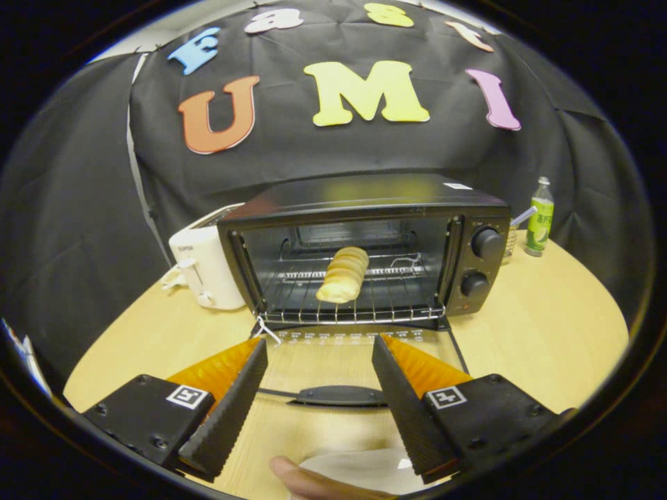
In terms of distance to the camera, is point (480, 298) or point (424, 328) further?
point (424, 328)

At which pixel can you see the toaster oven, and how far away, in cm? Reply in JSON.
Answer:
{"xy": [365, 243], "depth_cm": 44.3}

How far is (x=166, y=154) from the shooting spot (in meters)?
0.566

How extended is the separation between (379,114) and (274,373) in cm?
69.8

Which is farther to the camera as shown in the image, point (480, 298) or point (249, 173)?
point (249, 173)

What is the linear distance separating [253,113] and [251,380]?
723 millimetres

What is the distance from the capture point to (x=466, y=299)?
0.800 feet

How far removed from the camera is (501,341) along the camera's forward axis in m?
0.219

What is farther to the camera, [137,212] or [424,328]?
[137,212]

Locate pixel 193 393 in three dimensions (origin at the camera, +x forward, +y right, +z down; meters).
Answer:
(0.058, -0.054, 0.064)

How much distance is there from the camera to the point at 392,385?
9.4cm

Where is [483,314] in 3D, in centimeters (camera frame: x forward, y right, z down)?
(27.4, 22.6, 10.6)

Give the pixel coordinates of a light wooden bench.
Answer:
[539, 326]

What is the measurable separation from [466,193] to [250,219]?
0.775ft

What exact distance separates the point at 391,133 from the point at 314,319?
56.4cm

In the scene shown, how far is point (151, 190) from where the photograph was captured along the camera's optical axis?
24.64 inches

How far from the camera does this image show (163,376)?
0.693ft

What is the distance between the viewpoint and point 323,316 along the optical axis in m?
0.271

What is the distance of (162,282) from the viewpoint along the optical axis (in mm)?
445
